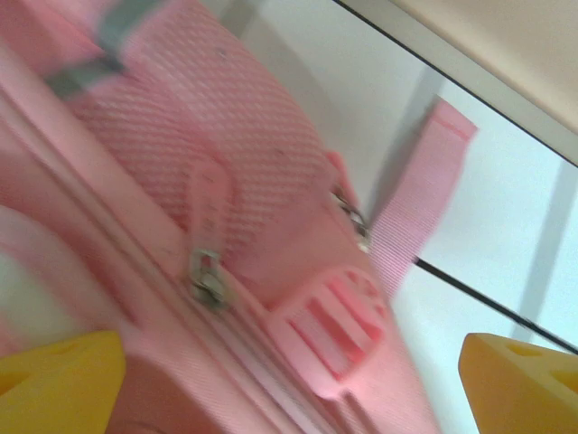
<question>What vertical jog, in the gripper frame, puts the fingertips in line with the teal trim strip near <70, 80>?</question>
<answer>up 6.2cm</answer>
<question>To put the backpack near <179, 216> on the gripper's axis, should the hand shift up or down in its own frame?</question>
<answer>up</answer>
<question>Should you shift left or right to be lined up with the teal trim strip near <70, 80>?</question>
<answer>left</answer>
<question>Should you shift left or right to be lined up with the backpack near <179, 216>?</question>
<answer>left</answer>
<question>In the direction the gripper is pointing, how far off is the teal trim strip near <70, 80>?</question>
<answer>4.5cm</answer>
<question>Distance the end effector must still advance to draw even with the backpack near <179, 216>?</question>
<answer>2.6cm</answer>
